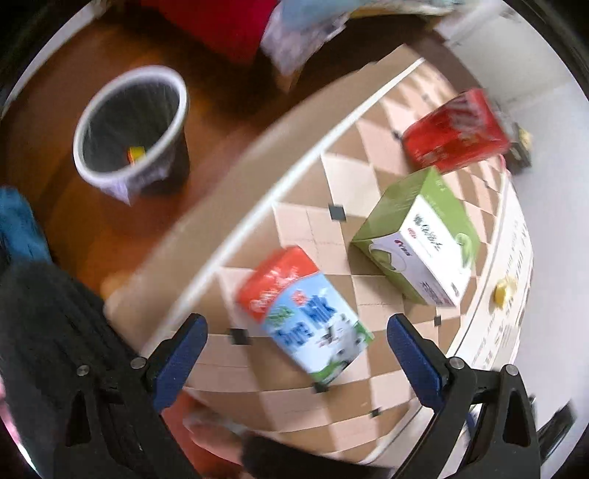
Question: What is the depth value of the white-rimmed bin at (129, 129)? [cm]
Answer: 36.3 cm, roughly.

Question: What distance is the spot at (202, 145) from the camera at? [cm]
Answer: 54.4 cm from the camera.

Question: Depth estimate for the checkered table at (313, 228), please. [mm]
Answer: Depth: 157 mm.

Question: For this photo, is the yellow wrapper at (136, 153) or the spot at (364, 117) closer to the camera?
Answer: It's the spot at (364, 117).

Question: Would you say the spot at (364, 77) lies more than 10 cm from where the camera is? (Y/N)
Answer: Y.

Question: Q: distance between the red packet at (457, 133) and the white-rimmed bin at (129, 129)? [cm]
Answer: Roughly 60.2 cm.

